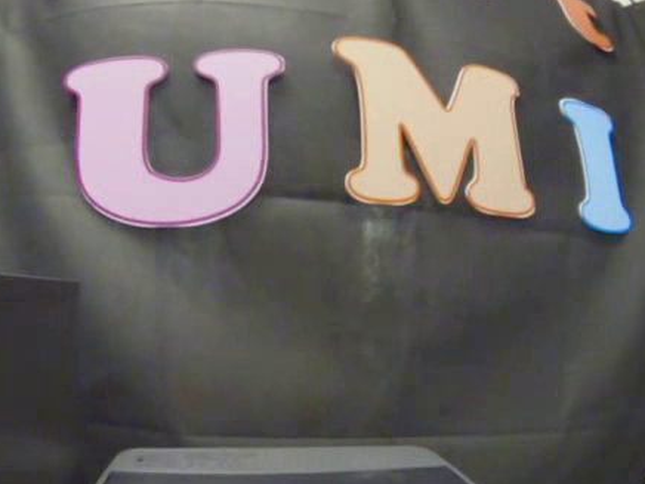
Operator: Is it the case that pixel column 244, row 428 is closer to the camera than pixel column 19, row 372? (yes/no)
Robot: no
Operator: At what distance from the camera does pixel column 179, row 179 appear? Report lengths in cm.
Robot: about 63.0 cm
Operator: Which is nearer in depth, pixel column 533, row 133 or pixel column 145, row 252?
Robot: pixel column 145, row 252
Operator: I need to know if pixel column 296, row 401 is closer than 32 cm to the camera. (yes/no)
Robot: no
